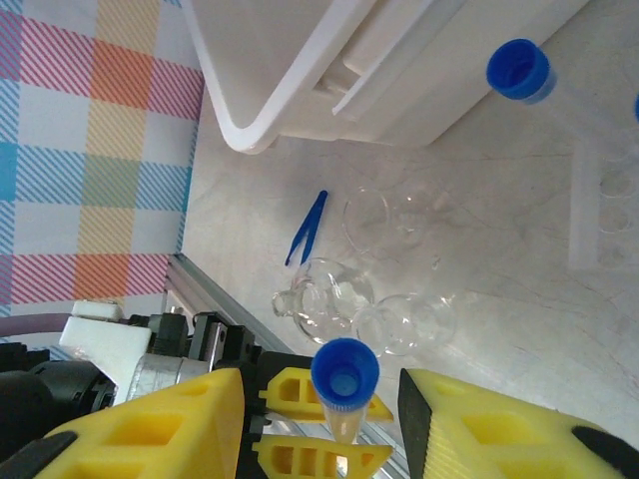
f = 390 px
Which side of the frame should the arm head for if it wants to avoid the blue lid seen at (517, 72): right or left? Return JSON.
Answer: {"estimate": "left"}
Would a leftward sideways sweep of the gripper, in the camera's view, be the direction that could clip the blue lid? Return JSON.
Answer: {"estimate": "no"}
